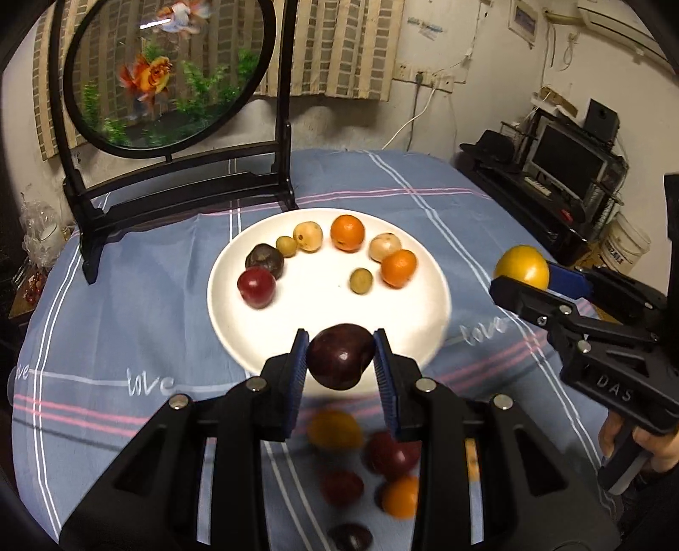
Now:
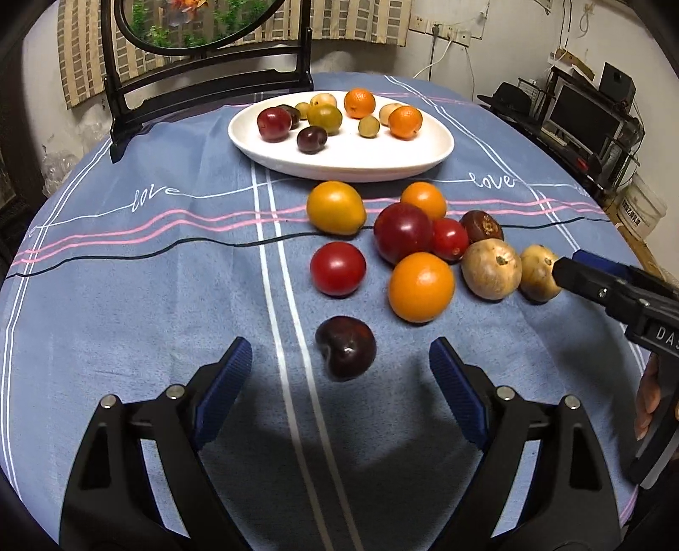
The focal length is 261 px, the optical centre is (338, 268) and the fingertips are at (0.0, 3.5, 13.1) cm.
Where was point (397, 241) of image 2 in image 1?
[390, 467]
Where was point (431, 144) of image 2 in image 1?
[426, 295]
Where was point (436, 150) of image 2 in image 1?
[431, 306]
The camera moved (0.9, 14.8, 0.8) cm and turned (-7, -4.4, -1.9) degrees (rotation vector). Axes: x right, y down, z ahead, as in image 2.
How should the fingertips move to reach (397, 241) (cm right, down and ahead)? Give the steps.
Match in image 1: (390, 467)
Lens distortion: too large to triangulate
Depth by eye ≈ 15.1 cm
Right of the camera = (x - centre x) * depth / focal length = (397 - 338) * 15.1 / 261 = 3.4 cm
Down from the camera = (y - centre y) * depth / focal length = (241 - 268) * 15.1 / 261 = -1.6 cm
From the fingertips = (right, down, depth) - fingertips = (3.4, -1.6, 15.1) - (0.0, 3.5, 13.1) = (3.4, -5.1, 2.0) cm
Between the fingers? no
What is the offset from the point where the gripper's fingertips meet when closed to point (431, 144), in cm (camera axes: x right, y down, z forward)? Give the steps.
Match in image 1: (426, 295)
Lens distortion: too large to triangulate
Depth by eye ≈ 27.3 cm
Right of the camera ≈ 11.1 cm
Down from the camera ≈ -14.9 cm
From the fingertips = (right, down, depth) - fingertips = (11.1, -14.9, 27.3) - (0.0, 3.5, 13.1) = (11.1, -18.4, 14.2) cm
Between the fingers? no
